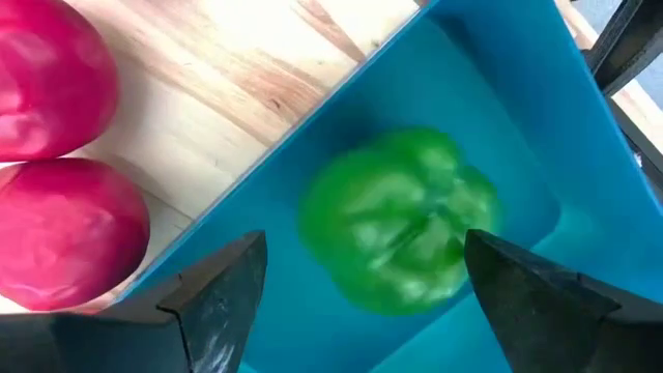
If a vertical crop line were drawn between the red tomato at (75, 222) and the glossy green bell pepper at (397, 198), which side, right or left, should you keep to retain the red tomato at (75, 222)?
left

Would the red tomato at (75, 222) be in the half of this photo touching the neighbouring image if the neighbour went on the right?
no

